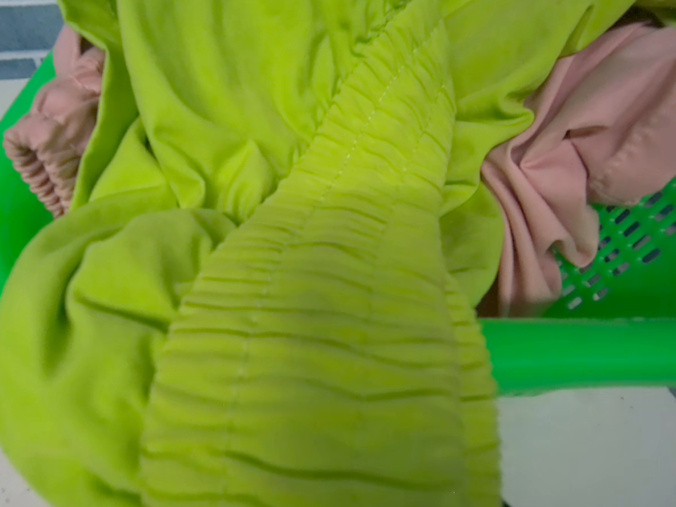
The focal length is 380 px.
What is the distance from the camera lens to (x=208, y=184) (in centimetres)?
11.1

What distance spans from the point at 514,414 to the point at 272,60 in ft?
0.552

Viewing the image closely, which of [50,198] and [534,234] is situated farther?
[534,234]

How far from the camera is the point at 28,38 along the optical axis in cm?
32.7

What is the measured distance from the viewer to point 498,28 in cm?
18.5

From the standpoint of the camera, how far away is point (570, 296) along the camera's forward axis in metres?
0.204

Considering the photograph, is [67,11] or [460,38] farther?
[460,38]

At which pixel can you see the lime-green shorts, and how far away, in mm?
(203, 47), 114 mm

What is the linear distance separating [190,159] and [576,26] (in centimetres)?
16.5

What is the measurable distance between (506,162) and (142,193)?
0.148 metres

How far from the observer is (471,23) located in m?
0.191

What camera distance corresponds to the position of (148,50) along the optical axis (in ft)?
0.345

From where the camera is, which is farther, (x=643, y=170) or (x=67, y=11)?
(x=643, y=170)

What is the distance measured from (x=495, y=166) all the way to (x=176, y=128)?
0.138 m

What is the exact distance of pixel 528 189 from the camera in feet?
0.588

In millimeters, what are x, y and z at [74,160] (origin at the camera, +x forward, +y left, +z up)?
(107, 78, 26)

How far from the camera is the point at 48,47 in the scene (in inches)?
13.29

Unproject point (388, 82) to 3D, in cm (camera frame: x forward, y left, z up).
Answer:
(13.9, -1.6, 5.4)
